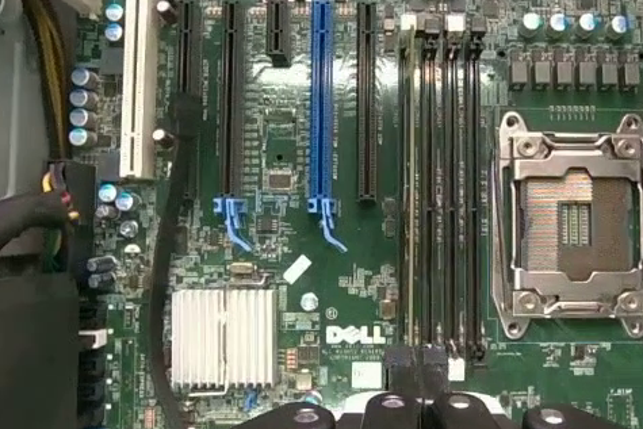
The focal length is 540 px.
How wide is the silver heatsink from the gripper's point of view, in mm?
45
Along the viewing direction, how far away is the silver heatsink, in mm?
235
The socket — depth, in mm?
244
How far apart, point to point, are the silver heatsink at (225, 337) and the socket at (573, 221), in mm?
166
